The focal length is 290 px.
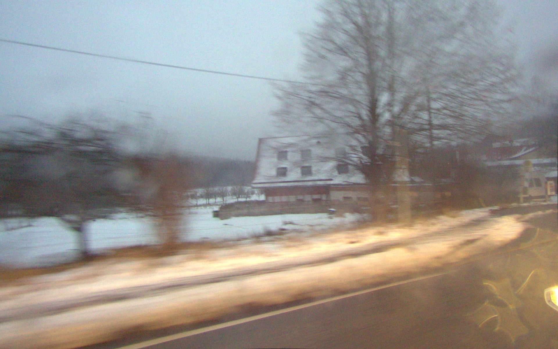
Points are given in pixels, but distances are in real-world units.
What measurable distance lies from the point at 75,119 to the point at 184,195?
7.13 m

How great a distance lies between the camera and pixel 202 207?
22.4ft

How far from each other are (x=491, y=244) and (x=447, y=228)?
1.98 meters

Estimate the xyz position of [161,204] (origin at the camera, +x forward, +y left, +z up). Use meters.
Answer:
(6.58, 2.76, -0.63)

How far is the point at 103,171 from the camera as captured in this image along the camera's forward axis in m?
11.2

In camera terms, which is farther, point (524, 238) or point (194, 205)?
point (524, 238)

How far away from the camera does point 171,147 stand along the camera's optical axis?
21.3 ft

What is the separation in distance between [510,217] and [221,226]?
59.8ft

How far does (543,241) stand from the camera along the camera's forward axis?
857 cm

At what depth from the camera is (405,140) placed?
6.41 m

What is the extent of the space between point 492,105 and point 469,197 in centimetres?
1013

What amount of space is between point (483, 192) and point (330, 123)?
15.7 meters

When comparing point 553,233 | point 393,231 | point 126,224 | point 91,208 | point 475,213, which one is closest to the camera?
point 126,224

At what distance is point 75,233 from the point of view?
1126 cm

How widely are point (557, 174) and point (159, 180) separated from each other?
56587mm

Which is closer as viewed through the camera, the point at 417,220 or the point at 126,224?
the point at 126,224

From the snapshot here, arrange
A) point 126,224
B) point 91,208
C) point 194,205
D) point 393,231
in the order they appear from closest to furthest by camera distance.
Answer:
point 126,224 → point 194,205 → point 393,231 → point 91,208

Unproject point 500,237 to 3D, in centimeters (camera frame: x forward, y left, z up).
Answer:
(867, -663, -177)

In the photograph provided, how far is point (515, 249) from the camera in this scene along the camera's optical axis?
7.67 m

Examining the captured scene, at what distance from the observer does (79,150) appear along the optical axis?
34.8ft

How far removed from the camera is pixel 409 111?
42.0 feet

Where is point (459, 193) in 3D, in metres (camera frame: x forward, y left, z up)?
(19.21, -12.01, -1.11)
